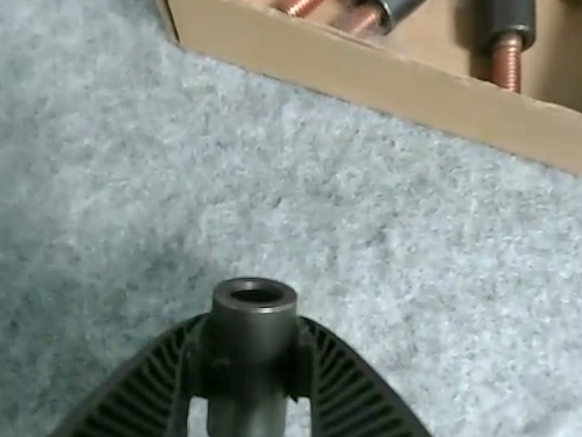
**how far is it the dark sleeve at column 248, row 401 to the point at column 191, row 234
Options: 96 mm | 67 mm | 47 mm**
67 mm

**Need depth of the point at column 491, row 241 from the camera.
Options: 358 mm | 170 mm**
170 mm

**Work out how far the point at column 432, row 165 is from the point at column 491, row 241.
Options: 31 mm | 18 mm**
31 mm

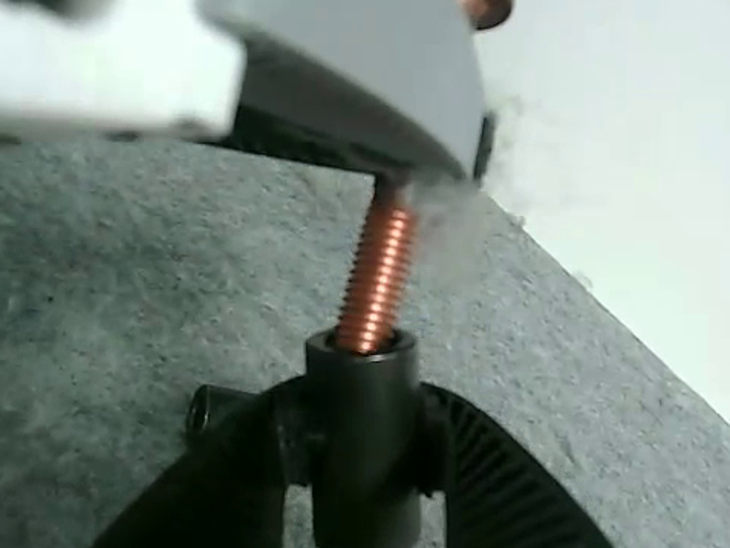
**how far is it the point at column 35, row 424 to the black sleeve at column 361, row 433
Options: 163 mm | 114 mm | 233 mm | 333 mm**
114 mm

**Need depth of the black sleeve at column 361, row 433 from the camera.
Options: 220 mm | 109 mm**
109 mm

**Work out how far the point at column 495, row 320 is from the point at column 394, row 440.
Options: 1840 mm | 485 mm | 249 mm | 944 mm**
249 mm

